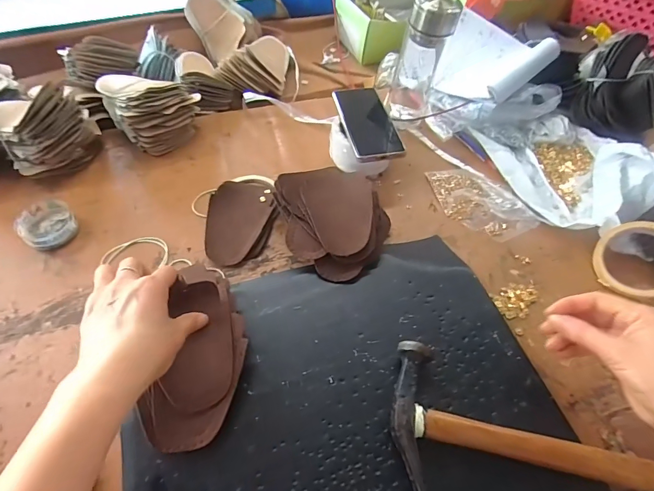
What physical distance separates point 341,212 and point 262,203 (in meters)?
0.129

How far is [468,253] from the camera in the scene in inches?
20.00

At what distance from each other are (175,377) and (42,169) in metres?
0.409

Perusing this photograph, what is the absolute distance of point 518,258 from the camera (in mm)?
497

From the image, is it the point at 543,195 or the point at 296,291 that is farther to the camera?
the point at 543,195

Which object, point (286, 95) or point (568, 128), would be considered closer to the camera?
point (568, 128)

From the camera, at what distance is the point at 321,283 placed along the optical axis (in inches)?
17.59

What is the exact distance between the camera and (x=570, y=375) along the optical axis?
411 millimetres

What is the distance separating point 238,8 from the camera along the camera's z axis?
0.734 meters

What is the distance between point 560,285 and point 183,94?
61.3 centimetres

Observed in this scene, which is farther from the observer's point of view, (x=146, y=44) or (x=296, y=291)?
(x=146, y=44)

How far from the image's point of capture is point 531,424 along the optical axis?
359mm

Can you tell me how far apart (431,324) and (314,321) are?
0.434 ft

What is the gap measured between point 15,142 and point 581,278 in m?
0.800

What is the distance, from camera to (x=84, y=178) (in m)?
0.568

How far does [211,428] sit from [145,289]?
0.142 meters

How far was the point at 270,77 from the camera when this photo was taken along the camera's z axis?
70.7 centimetres

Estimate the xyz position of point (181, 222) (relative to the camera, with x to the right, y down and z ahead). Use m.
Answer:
(-0.204, -0.032, 0.520)

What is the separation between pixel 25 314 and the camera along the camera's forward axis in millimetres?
435

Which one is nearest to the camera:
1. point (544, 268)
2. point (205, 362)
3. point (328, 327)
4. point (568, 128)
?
point (205, 362)

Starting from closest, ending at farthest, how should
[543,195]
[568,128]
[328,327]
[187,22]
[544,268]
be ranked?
[328,327], [544,268], [543,195], [568,128], [187,22]

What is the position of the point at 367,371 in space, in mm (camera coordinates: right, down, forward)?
(43, 132, 387)

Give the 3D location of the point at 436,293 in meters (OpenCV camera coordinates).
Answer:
(0.131, 0.057, 0.443)
